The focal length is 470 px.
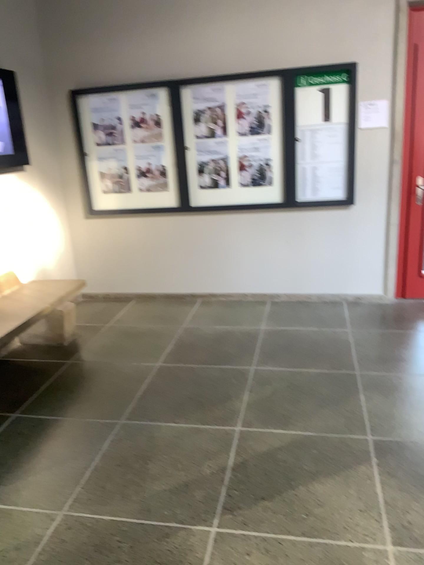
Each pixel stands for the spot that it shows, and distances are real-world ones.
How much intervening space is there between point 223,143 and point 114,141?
1.00 metres

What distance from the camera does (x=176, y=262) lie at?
459cm

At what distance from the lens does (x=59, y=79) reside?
4246 millimetres

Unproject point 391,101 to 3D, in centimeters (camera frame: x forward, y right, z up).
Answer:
(377, 142, 143)

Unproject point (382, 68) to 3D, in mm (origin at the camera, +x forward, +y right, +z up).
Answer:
(3732, 1335, 1677)

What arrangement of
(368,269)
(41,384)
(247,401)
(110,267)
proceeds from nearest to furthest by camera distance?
(247,401), (41,384), (368,269), (110,267)

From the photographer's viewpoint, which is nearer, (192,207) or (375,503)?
(375,503)

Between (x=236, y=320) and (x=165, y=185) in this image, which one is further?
(x=165, y=185)

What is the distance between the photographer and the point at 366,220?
411 centimetres

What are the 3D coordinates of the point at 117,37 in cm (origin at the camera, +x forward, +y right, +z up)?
(406, -82, 209)

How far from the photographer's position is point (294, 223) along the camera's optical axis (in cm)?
427

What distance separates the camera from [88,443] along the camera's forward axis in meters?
2.52

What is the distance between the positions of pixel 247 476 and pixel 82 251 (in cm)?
318

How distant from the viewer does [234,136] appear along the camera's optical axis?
412 centimetres

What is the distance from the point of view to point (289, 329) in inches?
149

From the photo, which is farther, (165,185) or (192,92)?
(165,185)

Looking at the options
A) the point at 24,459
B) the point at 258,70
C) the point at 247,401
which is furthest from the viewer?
the point at 258,70

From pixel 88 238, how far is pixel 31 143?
3.31 ft

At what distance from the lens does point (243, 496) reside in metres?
2.08

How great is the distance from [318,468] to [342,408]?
1.77ft

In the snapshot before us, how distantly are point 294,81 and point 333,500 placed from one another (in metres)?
3.16

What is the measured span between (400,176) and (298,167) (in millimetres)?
830

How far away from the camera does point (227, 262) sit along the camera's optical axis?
449 centimetres
